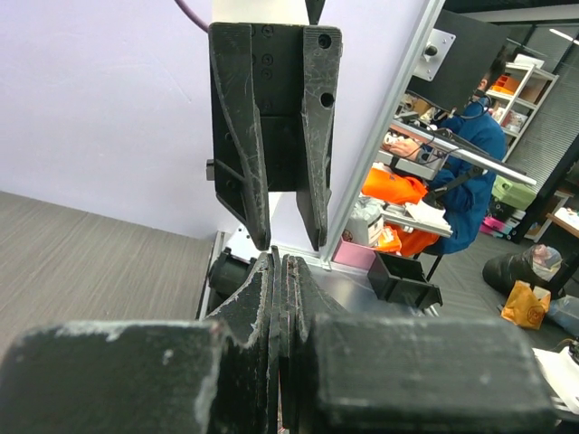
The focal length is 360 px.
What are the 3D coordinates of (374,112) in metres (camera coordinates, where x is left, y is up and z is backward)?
(-0.192, 0.241, -0.803)

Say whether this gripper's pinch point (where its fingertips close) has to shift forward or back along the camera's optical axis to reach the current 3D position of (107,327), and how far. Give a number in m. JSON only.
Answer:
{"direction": "back", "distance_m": 0.115}

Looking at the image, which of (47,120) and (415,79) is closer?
(47,120)

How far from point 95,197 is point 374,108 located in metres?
0.686

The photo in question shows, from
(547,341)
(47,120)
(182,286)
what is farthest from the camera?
(547,341)

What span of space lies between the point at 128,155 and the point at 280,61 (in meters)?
0.706

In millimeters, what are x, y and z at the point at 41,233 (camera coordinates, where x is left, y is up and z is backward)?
(500, -30, -705)

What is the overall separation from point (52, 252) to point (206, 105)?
426mm

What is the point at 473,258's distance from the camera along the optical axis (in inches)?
142.11

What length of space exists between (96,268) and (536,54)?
546.9cm

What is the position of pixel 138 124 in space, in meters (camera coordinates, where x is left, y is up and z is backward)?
(0.334, 0.208, -0.778)

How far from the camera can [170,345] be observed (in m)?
0.033

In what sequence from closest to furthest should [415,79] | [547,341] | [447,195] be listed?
[415,79]
[447,195]
[547,341]

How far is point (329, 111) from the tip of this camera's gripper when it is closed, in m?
0.090

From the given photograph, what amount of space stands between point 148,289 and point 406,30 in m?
0.731

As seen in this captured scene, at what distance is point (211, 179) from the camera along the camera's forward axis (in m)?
0.234

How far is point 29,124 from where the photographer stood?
75.5cm

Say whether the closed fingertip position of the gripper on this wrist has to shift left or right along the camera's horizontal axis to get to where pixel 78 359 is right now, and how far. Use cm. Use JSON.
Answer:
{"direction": "left", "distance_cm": 1.6}

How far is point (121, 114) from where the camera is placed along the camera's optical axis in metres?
0.765

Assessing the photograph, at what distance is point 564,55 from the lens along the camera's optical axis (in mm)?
4100

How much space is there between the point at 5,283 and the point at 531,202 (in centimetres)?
495.4

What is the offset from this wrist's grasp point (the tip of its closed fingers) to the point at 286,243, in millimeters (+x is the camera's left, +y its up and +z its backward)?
(7, -47, -795)

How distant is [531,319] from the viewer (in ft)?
8.674

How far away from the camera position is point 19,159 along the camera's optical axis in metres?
0.785

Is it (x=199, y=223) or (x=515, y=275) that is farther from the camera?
(x=515, y=275)

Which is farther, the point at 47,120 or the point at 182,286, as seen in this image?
the point at 47,120

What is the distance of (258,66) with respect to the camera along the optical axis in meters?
0.201
